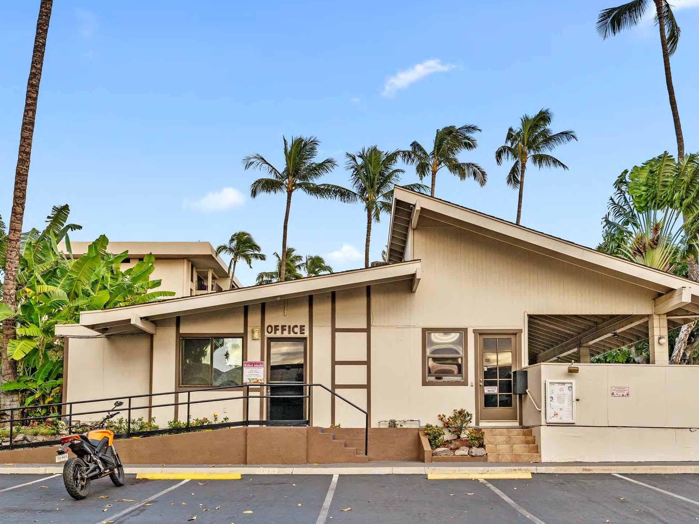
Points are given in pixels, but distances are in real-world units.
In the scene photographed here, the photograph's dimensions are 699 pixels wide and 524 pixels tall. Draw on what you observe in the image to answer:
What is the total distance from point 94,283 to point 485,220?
31.3 ft

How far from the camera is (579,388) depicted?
16.2 metres

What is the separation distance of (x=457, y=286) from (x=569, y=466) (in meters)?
4.57

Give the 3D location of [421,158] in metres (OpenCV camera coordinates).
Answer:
(4.63, -6.66, 53.46)

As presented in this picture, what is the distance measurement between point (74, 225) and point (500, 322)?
1226 centimetres

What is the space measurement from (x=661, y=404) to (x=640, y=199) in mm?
8437

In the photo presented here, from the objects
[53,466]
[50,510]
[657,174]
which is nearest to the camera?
[50,510]

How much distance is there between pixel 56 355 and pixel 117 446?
4.25 m

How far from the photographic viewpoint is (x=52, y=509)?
10938 mm

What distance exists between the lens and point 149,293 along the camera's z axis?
20722 millimetres

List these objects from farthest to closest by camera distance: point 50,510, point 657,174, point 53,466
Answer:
point 657,174 > point 53,466 > point 50,510

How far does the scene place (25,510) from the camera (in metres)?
10.9

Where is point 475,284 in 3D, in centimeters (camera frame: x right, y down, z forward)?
(274, 50, 1809)

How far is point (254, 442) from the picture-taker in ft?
53.1

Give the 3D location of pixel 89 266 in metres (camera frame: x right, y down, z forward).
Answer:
(-6.01, 0.10, 19.26)

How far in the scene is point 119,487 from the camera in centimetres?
1319

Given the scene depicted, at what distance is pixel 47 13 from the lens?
19.9m

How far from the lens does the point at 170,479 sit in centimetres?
1417

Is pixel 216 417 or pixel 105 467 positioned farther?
pixel 216 417

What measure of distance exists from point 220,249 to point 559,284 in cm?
4884

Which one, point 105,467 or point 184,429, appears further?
point 184,429

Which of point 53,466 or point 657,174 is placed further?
point 657,174

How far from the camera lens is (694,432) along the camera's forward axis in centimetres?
1617
